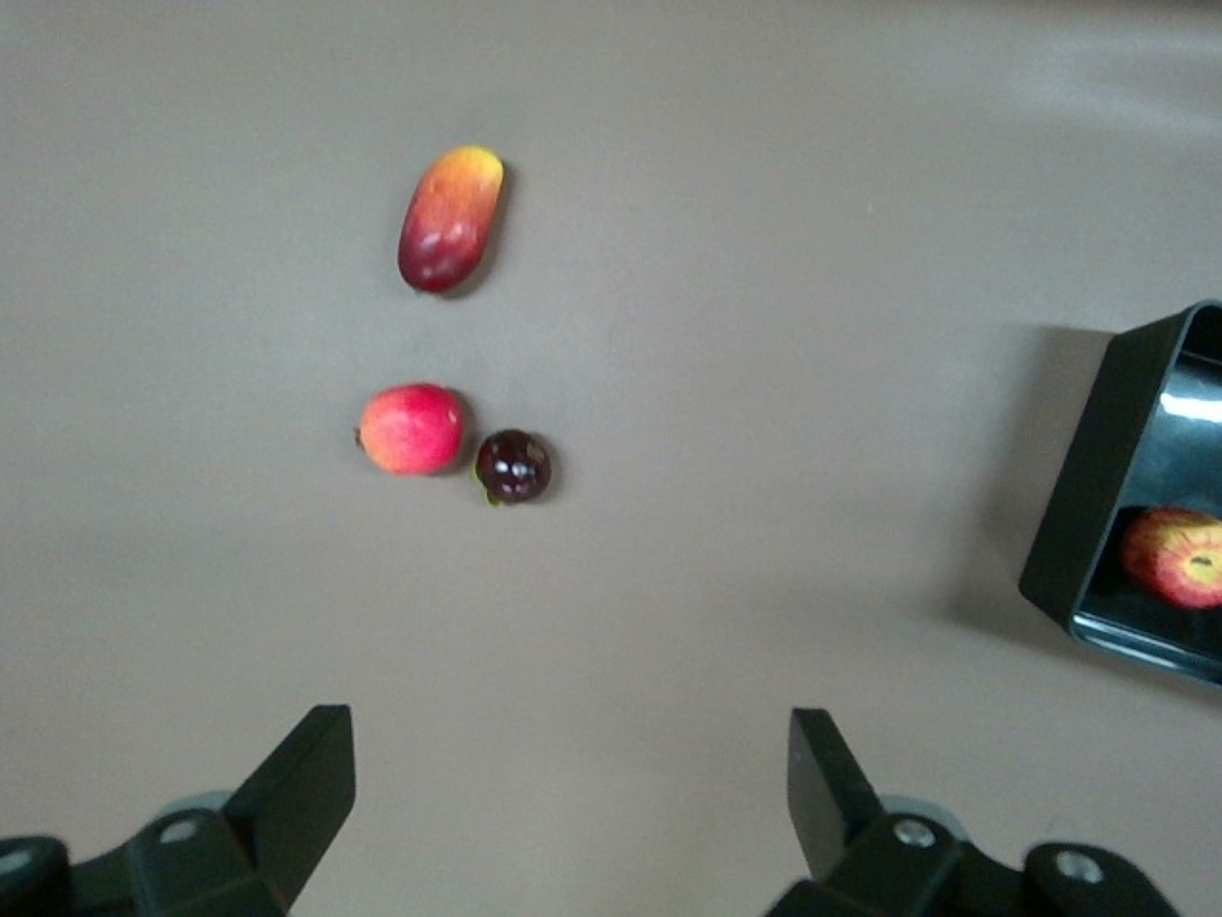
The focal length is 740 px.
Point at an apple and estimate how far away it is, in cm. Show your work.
Location: (1182, 560)
Opposite edges: (1170, 509), (1170, 602)
Span in the image = 602 - 509 = 93 px
Real span: about 6.8 cm
Depth = focal length * real span / span in the image = 740 * 6.8 / 93 = 54.1 cm
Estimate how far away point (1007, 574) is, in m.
0.599
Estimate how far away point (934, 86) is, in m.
0.577
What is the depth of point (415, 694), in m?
0.654
